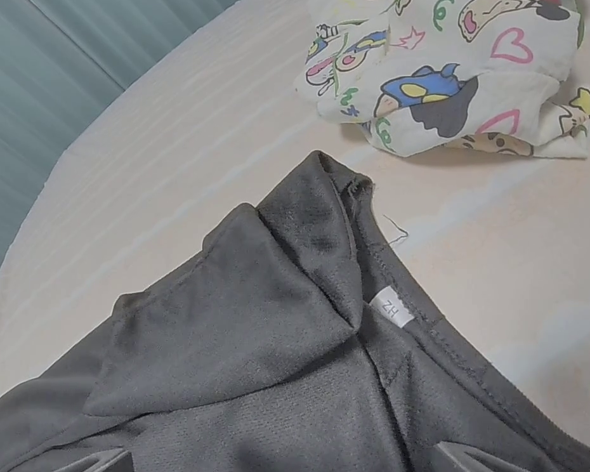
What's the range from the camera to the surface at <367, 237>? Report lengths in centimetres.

16.4

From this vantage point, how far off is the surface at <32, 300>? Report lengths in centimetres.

42.0

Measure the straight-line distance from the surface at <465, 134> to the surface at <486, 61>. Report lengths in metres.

0.036

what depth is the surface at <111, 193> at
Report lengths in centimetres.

44.8

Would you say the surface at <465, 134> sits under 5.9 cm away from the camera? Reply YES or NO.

NO

